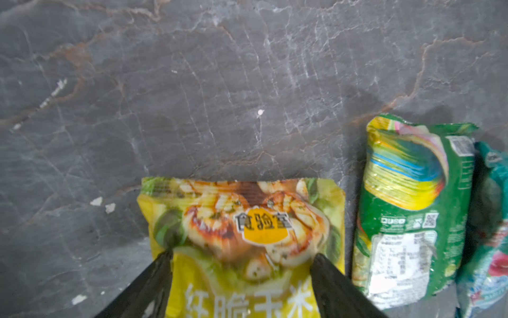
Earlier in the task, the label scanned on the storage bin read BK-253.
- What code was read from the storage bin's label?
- BK-253
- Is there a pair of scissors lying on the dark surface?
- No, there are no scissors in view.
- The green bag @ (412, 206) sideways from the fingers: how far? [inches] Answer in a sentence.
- With respect to the gripper tips, the lateral displacement of the green bag @ (412, 206) is 4.9 inches right.
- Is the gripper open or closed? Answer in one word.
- Open
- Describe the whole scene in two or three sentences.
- A dark grey, stone-look surface with pale and brownish veins fills most of the view. A yellow packet with a food picture and Chinese writing lies near the bottom between two dark gripper fingers. To its right are a green packet with a white label and a teal packet cut off by the edge of the photo.
